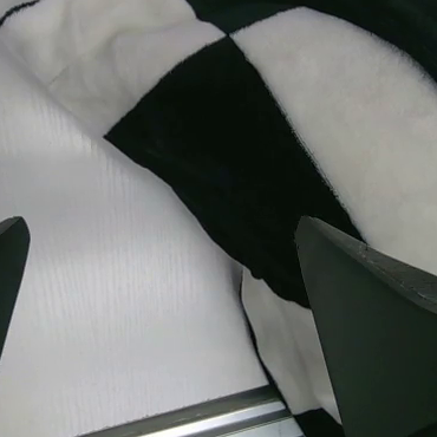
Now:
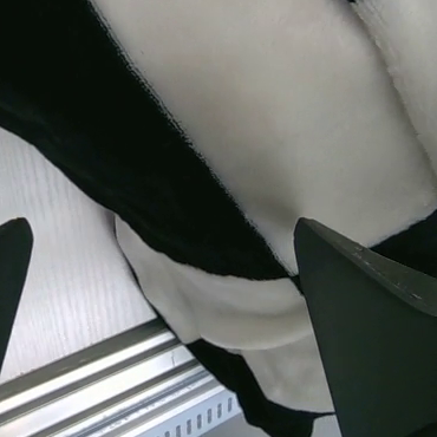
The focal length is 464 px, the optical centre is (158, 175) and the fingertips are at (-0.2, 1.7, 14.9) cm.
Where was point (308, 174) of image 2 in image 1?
[426, 225]
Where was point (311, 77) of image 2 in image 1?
[428, 156]
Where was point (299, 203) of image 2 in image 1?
[419, 252]
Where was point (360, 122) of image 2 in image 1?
out of view
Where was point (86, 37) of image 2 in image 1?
[269, 121]
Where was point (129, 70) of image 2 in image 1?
[298, 142]
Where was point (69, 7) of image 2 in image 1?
[259, 102]
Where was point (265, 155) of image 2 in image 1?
[392, 207]
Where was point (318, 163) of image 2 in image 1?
[434, 217]
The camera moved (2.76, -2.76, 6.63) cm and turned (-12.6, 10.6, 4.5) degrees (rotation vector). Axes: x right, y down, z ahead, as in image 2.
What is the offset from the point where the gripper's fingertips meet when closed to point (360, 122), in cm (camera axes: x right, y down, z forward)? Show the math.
Same point in image 1: out of view, so can't triangulate
Estimated depth: about 13.9 cm
Right of the camera = (x - centre x) * depth / focal length = (360 - 158) * 13.9 / 464 = 6.1 cm
Down from the camera = (y - centre y) * depth / focal length = (122 - 175) * 13.9 / 464 = -1.6 cm
From the fingertips = (right, down, depth) - fingertips = (6.1, -1.6, 13.9) - (-0.2, 1.7, 14.9) = (6.3, -3.3, -1.0) cm
Is that point where the fingertips would close? no
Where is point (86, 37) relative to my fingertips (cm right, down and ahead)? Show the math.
Same point in image 1: (269, 121)
Lens distortion: small
Without the rotation = (269, 121) rotated by (12.6, -10.6, -4.5) degrees = (176, 10)
Disparity in x = 176 - 86 = 90 px
Pixels from centre = 176 - 158 = 18 px
Depth = (focal length * move right - pixels from centre * move ahead) / disparity = (464 * 2.76 - 18 * 6.63) / 90 = (1280.64 - 119.34) / 90 = 1161.3 / 90 = 12.9 cm
Right of the camera = (x - centre x) * depth / focal length = (86 - 158) * 12.9 / 464 = -2.0 cm
Down from the camera = (y - centre y) * depth / focal length = (37 - 175) * 12.9 / 464 = -3.8 cm
From the fingertips = (right, down, depth) - fingertips = (-2.0, -3.8, 12.9) - (-0.2, 1.7, 14.9) = (-1.8, -5.5, -2.0) cm
Is that point where the fingertips would close? no
